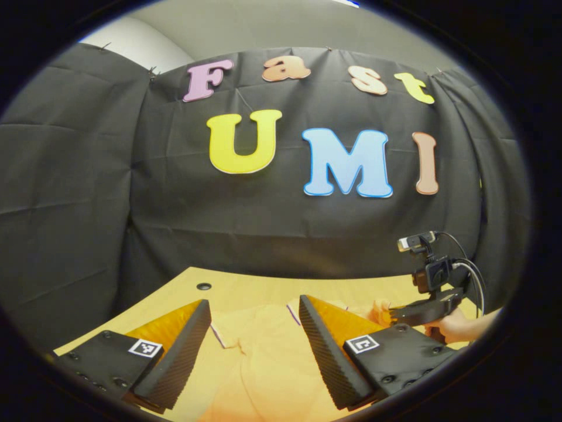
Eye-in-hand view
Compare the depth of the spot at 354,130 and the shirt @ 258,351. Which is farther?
spot at 354,130
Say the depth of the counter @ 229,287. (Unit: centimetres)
62.7
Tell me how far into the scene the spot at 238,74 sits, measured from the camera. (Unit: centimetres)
74.5
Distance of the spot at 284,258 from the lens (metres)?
0.777
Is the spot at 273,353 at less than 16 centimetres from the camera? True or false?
False
